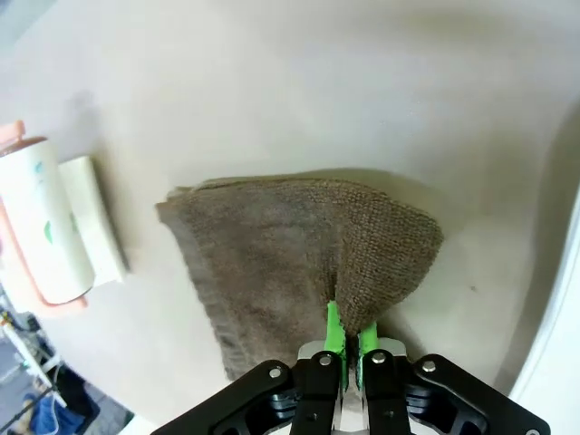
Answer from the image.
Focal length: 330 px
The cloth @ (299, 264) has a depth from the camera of 16 cm.
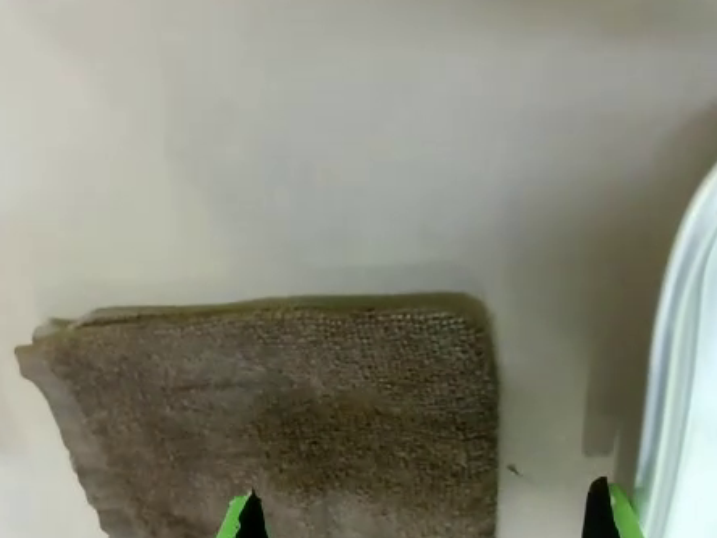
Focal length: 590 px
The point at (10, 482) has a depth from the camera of 24 cm.
